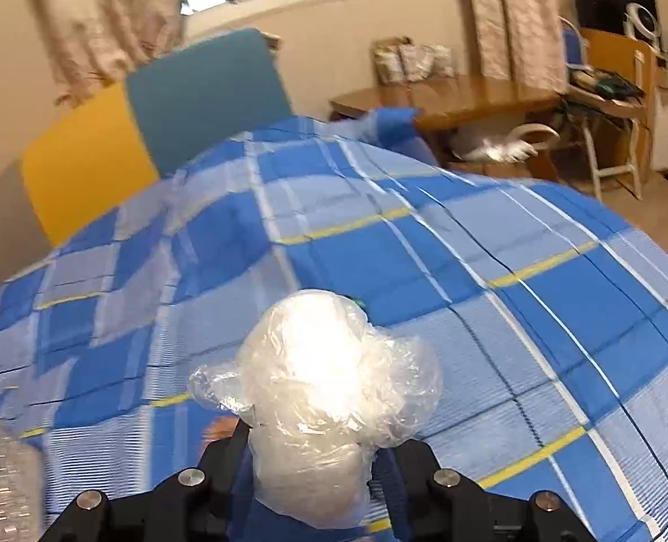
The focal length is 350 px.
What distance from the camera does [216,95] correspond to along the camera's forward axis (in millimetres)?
766

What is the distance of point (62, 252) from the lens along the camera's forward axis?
2.029 feet

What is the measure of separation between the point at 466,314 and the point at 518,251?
11.4cm

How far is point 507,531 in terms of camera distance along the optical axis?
56 millimetres

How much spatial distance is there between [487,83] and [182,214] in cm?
101.5

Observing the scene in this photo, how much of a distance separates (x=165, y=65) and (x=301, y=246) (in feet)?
2.366

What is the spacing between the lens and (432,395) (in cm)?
9.6

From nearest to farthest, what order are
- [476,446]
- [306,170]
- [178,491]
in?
[178,491] < [476,446] < [306,170]

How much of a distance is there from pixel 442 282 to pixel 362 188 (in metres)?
0.206

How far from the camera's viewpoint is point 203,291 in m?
0.424

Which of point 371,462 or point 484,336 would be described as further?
point 484,336

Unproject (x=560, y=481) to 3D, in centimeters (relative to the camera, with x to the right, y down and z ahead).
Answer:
(15.3, 13.1, 16.2)

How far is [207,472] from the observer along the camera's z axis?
0.074m

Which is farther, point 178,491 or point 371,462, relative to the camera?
point 371,462

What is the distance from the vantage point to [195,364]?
1.071 ft

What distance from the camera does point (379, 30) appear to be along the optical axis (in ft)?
3.402

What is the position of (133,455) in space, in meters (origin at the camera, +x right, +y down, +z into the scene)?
(-0.186, 0.165, 0.249)

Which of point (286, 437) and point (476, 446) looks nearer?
point (286, 437)

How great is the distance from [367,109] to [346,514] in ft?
3.050

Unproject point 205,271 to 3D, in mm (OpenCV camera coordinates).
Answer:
(-173, -2, 451)

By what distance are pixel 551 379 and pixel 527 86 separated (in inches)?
41.48

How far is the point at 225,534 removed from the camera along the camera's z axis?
57 millimetres

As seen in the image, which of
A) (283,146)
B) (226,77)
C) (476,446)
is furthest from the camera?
(226,77)
